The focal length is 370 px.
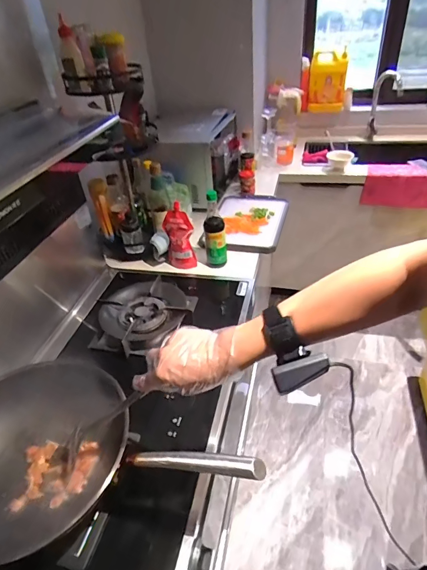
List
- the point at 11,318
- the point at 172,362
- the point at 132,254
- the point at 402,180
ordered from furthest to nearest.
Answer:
the point at 402,180
the point at 132,254
the point at 11,318
the point at 172,362

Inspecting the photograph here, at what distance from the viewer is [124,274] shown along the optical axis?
1.346 m

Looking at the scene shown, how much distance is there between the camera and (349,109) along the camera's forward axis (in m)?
2.131

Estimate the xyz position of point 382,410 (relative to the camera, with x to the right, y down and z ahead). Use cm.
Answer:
(76.1, 56.6, 167.8)

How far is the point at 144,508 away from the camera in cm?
67.3

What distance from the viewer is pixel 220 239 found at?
1189 millimetres

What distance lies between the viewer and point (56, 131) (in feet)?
3.408

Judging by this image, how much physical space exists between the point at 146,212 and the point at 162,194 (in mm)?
122

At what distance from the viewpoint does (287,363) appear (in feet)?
1.475

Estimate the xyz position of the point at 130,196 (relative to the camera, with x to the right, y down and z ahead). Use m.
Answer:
(-0.293, -0.315, 1.318)

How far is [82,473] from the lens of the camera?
64.2 cm

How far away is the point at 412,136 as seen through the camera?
2.030m

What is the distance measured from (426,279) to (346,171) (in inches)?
61.70

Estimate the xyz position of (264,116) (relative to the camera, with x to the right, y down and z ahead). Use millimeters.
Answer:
(279, -915, 2015)

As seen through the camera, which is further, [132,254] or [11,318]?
[132,254]

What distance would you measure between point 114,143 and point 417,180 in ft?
4.297

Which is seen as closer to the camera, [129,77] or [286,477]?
[129,77]

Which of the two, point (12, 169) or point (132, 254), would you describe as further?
point (132, 254)

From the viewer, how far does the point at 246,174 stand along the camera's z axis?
1642 mm

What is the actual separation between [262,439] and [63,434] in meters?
1.150

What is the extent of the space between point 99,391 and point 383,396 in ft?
4.848

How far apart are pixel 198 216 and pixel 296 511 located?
1.187 meters

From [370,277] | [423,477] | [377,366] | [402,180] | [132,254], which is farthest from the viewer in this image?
[377,366]
